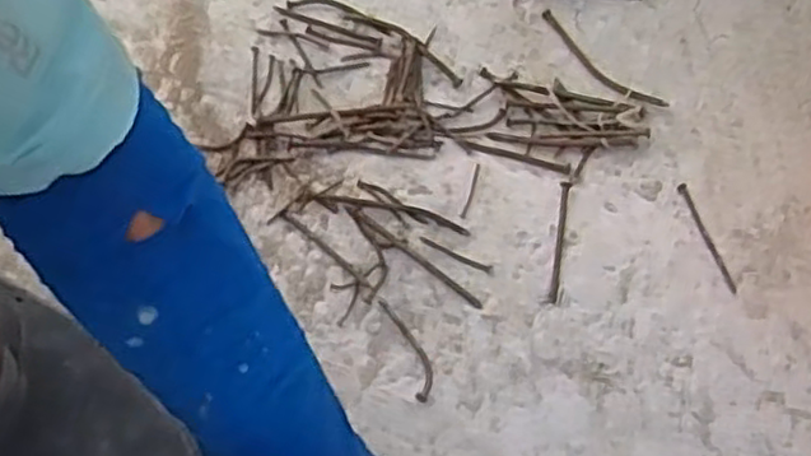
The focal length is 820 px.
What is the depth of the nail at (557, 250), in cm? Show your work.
Edge pixels: (567, 180), (552, 304)
True size ≈ 7.5 cm
Size in the image = √((567 − 552)² + (304 − 180)²) = 125 px
Distance = focal length × true size ÷ size in the image = 820 × 7.5 ÷ 125 = 49.2 cm
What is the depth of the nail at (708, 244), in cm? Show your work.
Edge pixels: (679, 183), (734, 294)
True size ≈ 7.5 cm
Size in the image = √((734 − 679)² + (294 − 183)²) = 124 px
Distance = focal length × true size ÷ size in the image = 820 × 7.5 ÷ 124 = 49.6 cm
